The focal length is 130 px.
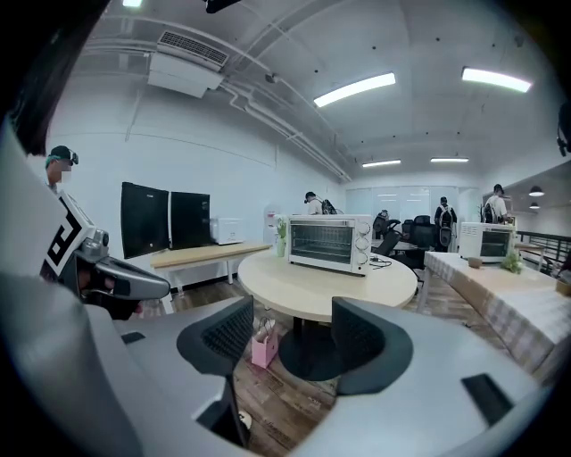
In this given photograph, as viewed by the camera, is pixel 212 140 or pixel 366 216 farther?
pixel 212 140

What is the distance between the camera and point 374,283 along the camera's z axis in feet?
1.768

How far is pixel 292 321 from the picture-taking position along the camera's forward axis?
1.447 m

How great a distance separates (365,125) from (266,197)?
13.650ft

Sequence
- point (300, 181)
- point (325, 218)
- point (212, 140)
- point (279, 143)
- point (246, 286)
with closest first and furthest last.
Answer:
point (246, 286), point (325, 218), point (212, 140), point (279, 143), point (300, 181)

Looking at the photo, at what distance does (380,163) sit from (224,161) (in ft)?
17.840

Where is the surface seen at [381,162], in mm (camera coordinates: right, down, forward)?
(3608, -2642, 4353)

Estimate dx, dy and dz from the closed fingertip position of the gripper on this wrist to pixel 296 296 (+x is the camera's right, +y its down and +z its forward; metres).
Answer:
(0.037, 0.200, 0.381)

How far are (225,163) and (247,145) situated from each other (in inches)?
28.37

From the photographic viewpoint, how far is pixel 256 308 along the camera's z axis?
1.675 meters

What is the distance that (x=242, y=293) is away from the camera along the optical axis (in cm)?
206.6

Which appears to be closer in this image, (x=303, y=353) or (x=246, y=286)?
(x=246, y=286)

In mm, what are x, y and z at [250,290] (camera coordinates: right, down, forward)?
(-161, 250, 528)

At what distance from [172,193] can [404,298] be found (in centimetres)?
184.8

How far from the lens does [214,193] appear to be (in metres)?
2.181

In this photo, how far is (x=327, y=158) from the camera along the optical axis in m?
4.133

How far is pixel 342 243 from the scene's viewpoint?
664 millimetres

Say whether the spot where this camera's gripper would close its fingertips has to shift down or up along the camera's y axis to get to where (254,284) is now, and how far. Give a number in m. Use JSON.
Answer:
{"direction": "down", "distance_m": 0.189}

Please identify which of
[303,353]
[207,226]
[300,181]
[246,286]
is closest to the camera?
[246,286]

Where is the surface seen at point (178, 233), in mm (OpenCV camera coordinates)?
(-1120, 28, 1161)

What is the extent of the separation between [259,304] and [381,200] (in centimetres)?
598.8

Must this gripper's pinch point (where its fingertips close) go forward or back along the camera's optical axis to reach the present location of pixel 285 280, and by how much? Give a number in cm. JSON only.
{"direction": "forward", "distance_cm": 51.3}

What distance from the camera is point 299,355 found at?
0.934 metres

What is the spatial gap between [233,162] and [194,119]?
1.076 metres

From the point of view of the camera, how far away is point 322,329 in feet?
4.124

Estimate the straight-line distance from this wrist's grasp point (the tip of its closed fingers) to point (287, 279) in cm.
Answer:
55.5

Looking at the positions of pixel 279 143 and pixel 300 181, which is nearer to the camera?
pixel 279 143
